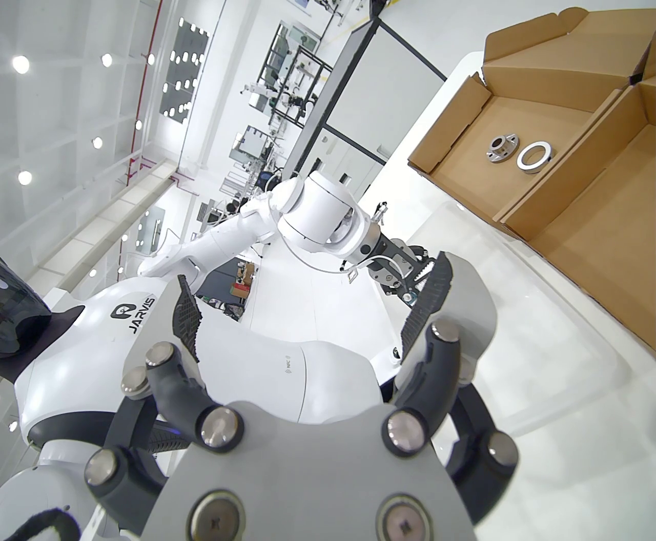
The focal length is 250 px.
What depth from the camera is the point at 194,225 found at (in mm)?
6165

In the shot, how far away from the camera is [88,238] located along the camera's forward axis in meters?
4.587

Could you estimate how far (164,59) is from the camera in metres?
4.818

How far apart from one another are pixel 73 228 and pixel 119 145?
1993mm

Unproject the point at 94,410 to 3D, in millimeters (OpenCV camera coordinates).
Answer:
(-280, 191, 303)

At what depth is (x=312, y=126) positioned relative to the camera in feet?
3.073

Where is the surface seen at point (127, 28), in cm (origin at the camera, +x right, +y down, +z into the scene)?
(-328.8, -419.5, 403.0)

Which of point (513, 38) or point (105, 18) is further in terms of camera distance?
point (105, 18)

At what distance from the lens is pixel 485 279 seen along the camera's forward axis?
384 mm

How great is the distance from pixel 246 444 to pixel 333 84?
108.8 cm

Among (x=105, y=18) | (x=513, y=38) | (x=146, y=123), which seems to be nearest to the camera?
(x=513, y=38)

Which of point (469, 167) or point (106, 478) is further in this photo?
point (469, 167)

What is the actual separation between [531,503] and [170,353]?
40.6 cm

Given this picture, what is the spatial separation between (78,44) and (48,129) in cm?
137.8

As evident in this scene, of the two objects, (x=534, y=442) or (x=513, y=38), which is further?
(x=513, y=38)

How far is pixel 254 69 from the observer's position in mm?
4979

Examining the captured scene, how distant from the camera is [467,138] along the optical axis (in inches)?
20.50

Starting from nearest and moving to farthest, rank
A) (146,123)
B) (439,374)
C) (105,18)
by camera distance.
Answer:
(439,374) → (105,18) → (146,123)

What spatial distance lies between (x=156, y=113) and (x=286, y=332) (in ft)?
19.120

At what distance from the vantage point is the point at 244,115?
17.965ft

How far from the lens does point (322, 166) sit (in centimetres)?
95.0

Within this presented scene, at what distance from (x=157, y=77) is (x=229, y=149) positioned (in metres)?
1.958

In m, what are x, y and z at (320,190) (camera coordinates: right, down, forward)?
(0.007, -0.094, 0.322)
